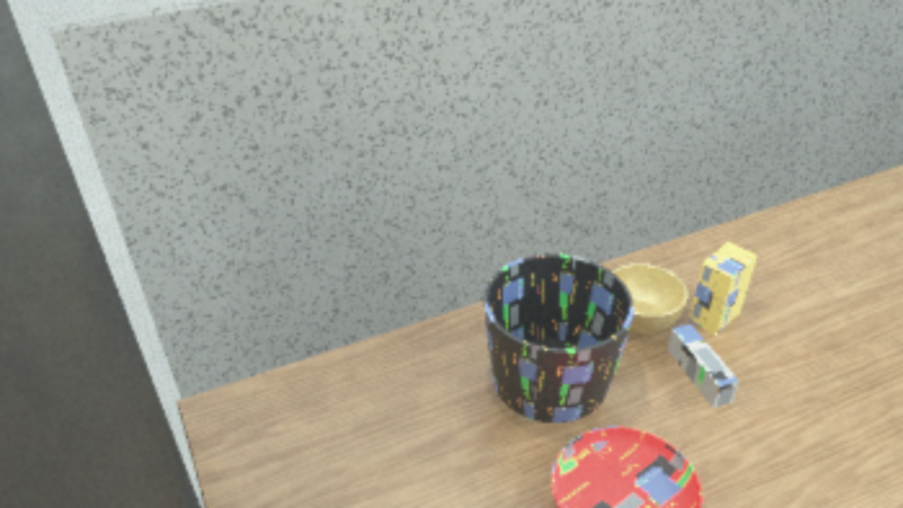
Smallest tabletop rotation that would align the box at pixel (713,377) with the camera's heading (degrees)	18
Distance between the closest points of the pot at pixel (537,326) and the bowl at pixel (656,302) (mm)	32
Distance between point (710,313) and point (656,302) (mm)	64
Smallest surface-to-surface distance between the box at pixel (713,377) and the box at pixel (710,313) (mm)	36
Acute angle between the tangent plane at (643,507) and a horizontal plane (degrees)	0
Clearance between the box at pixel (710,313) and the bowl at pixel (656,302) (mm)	9
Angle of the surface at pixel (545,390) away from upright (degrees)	6
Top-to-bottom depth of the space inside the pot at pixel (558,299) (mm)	104
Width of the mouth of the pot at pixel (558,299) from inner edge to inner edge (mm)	132
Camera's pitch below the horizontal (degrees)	38
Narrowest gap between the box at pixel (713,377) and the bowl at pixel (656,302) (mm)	10
